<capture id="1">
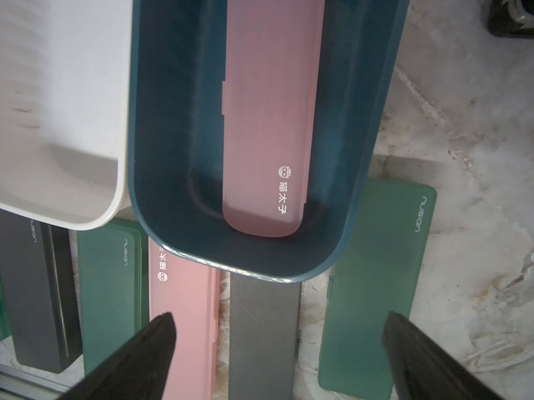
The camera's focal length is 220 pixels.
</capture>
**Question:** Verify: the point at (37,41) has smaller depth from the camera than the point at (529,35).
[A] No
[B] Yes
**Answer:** A

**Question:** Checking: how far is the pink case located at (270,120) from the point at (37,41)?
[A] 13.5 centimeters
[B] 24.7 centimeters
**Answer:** B

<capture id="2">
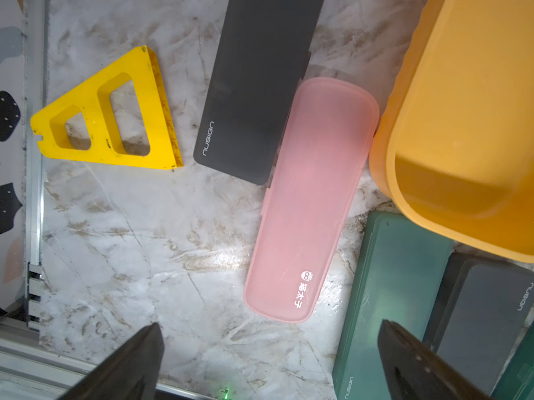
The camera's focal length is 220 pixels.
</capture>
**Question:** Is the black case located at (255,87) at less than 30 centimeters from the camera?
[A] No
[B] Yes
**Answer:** B

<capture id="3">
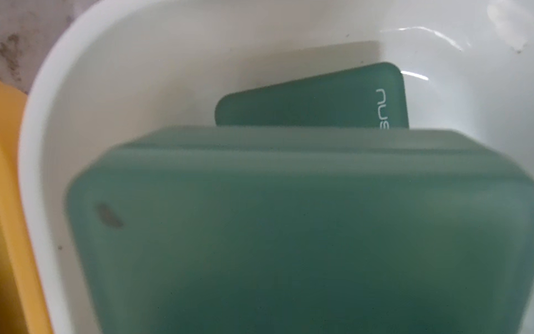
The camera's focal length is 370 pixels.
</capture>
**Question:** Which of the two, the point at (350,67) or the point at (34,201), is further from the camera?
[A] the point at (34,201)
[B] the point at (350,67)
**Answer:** B

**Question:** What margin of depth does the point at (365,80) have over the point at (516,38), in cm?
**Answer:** 3.0 centimeters.

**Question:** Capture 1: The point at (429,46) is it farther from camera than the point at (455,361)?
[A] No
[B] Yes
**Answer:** B

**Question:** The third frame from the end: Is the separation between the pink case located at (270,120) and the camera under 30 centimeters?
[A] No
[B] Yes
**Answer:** B

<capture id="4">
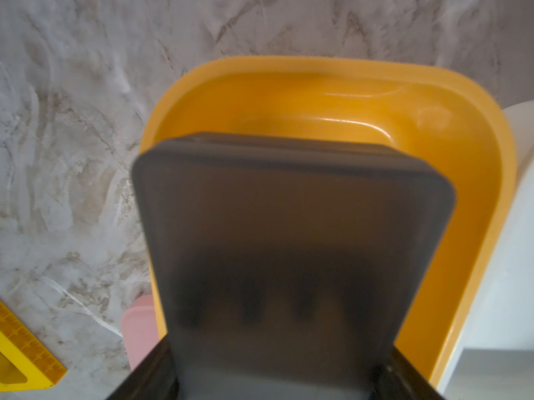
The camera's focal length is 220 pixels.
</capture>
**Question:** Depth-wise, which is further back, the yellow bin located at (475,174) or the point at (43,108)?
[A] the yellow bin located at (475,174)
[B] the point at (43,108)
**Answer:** B

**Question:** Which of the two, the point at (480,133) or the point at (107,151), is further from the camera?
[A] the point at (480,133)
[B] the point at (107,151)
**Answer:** B

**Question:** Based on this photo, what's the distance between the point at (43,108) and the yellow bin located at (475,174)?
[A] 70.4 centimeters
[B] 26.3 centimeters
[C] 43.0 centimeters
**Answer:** B

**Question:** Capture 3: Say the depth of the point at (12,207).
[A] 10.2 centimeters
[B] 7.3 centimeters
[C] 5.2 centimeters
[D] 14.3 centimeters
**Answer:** A

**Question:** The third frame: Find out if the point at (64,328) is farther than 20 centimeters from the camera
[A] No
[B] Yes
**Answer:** A

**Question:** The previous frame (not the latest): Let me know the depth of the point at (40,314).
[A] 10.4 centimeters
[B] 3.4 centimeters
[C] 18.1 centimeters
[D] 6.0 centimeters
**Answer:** A

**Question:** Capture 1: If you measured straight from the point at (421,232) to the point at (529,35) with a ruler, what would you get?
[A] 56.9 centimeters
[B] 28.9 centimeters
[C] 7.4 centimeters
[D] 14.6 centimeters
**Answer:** D

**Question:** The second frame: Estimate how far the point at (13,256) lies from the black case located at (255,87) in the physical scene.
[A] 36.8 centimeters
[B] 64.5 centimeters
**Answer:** A

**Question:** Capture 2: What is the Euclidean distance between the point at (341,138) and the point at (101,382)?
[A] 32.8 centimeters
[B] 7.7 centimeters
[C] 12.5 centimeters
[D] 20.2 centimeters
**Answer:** D

